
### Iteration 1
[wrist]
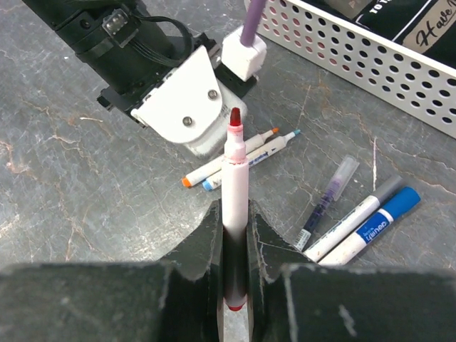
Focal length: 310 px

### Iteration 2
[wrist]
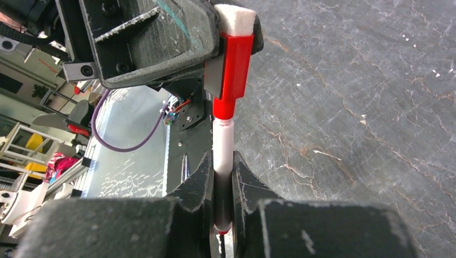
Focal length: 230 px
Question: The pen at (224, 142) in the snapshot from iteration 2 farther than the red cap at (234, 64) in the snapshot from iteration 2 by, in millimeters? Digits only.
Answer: 21

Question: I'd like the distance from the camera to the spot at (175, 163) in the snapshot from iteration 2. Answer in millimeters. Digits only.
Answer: 438

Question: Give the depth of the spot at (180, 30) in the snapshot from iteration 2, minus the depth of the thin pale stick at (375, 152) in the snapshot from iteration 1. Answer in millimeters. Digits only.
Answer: -205

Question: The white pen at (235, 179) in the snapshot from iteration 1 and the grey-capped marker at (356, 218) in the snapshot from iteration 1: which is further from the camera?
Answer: grey-capped marker

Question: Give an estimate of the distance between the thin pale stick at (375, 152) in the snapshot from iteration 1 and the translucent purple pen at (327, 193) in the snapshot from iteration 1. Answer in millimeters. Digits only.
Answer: 62

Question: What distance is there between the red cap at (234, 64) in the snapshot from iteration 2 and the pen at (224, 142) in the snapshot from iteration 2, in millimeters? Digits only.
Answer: 35

